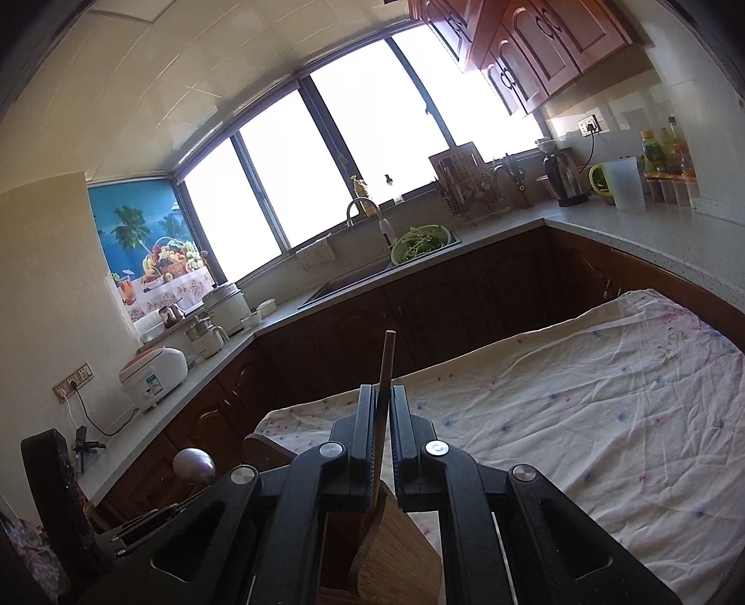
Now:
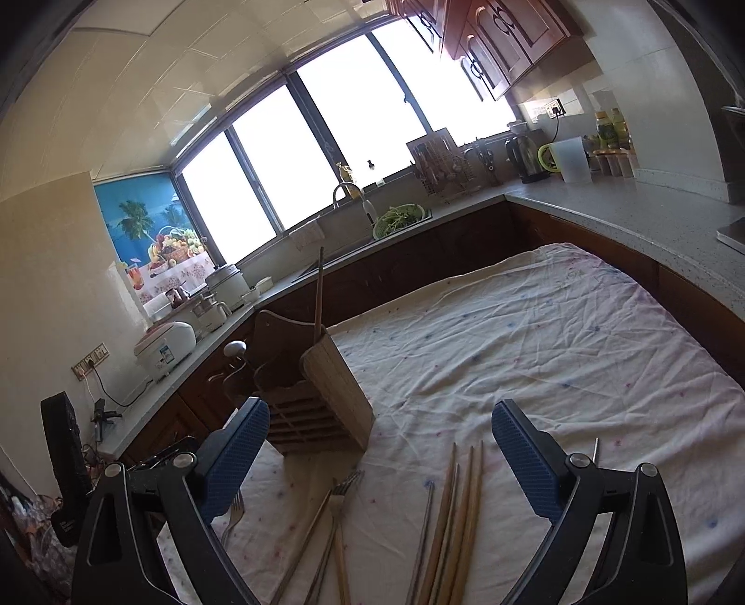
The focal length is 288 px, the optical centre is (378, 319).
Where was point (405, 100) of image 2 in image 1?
[427, 111]
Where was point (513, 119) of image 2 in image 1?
[541, 136]
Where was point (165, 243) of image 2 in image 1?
[162, 255]
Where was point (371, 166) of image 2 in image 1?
[389, 181]
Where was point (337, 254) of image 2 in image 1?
[350, 278]
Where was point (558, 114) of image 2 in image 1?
[592, 132]
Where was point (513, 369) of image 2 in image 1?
[641, 495]
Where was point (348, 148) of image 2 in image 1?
[363, 160]
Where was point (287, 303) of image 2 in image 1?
[292, 332]
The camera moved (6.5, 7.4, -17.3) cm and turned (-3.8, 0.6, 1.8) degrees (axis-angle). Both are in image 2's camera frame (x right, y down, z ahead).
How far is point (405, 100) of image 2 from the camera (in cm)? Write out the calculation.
Match in image 1: (427, 111)
Lens distortion: too large to triangulate
Depth by eye ≈ 151.5 cm
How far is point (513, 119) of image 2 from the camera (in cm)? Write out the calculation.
Match in image 1: (541, 136)
Lens distortion: too large to triangulate
Depth by eye ≈ 142.5 cm
